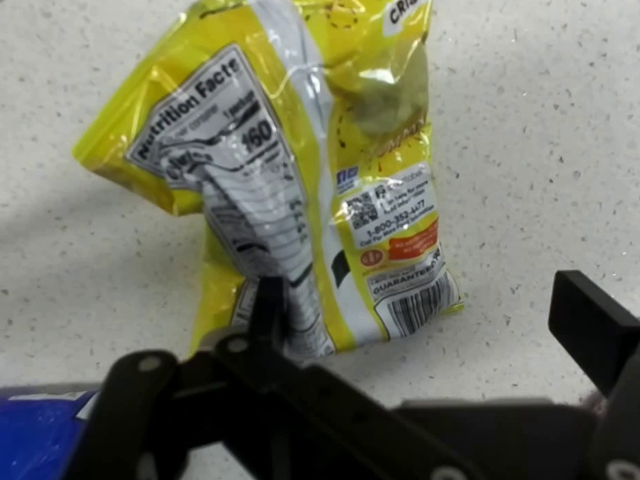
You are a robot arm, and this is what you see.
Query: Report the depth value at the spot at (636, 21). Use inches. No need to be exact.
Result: Around 8 in.
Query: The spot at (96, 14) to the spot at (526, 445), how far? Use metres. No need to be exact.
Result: About 0.19 m, straight-line.
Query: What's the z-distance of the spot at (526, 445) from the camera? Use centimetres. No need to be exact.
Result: I'd estimate 9 cm.
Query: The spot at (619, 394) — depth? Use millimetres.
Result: Close to 90 mm.
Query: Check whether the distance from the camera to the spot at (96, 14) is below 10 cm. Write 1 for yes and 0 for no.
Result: 0
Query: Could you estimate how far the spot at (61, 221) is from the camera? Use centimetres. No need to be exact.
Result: The spot at (61, 221) sits about 20 cm away.
